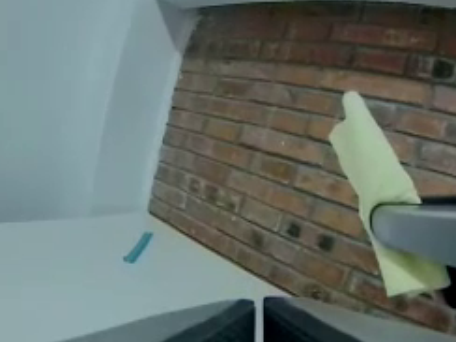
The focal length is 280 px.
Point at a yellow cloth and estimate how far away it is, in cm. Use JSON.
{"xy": [367, 157], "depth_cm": 18.4}
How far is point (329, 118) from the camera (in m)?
0.609
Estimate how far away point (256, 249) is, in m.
0.675
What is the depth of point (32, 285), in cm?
37.9
